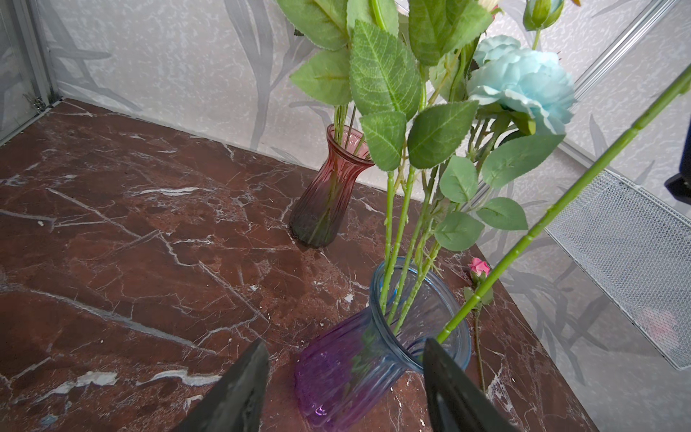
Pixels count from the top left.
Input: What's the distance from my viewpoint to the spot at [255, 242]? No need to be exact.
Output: About 45 centimetres.
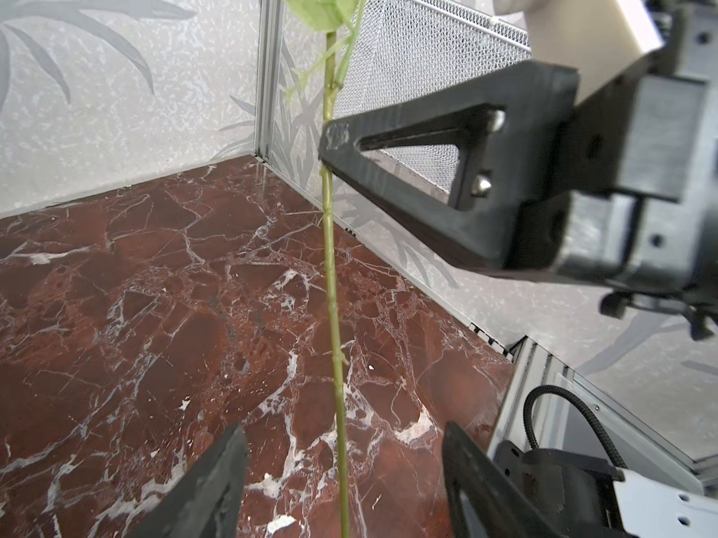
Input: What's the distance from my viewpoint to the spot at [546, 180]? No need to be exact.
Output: About 10 centimetres.
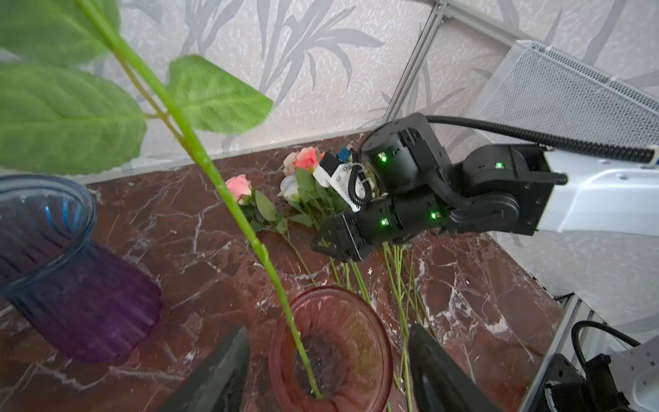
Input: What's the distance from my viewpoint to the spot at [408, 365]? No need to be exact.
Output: About 39 centimetres.
